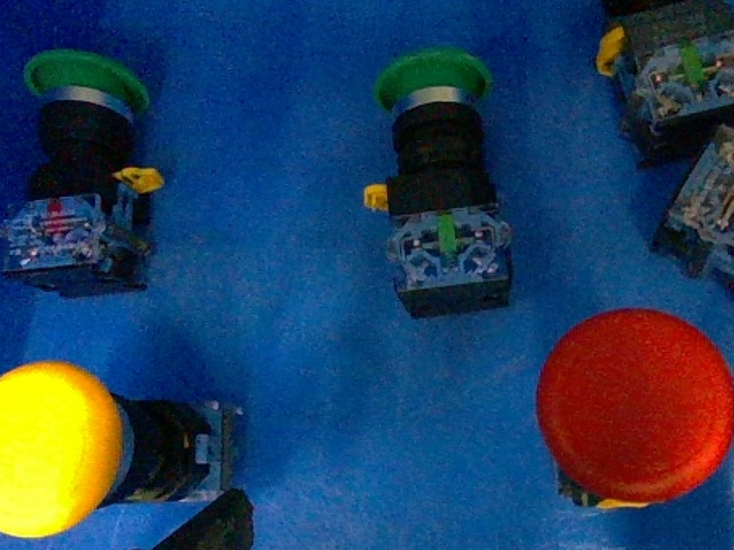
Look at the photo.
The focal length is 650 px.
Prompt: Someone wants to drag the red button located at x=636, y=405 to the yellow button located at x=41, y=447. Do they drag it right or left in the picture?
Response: left

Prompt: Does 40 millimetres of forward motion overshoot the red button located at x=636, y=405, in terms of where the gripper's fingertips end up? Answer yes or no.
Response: Yes

